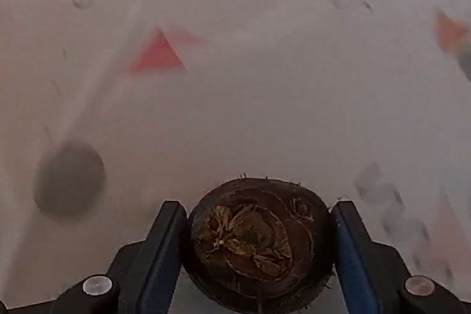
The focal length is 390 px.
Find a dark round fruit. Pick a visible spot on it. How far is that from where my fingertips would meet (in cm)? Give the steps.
Where the fingertips would meet: at (260, 214), depth ≈ 12.9 cm
Dark round fruit: at (260, 246), depth ≈ 10.0 cm
Forward = object depth - fingertip depth = 10.0 - 12.9 = -2.9 cm
Right of the fingertips ≈ 0.0 cm
Down from the fingertips ≈ 0.1 cm
Distance = sqrt(forward^2 + right^2 + down^2) = sqrt((-2.9)^2 + 0.0^2 + 0.1^2) = 2.9 cm
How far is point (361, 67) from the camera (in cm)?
16.0
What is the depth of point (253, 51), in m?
0.165
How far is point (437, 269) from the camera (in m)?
0.119
